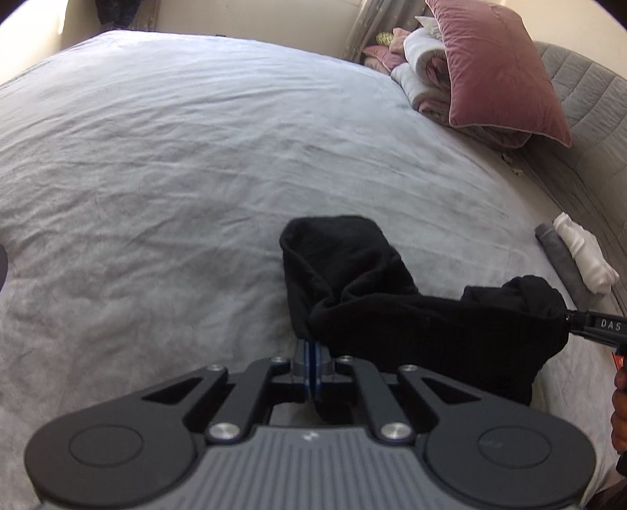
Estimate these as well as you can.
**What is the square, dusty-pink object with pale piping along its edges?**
A pillow

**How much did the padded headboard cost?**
The photo can't show what the headboard cost, so I can't tell.

**Estimate how far from the lens the pink pillow located at (501, 66) is. Measure in centimetres.**
Looks like 53.8 cm.

**Q: distance between the grey bedsheet located at (156, 156) and the spot at (214, 148) in centimetres?**
Looks like 7.4 cm.

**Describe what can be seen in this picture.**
A black gripper reaches over a bed with a grey sheet, where a piece of black fabric is held up, with pillows and rolled bedding near a padded headboard and part of a hand with another tool at the right edge.

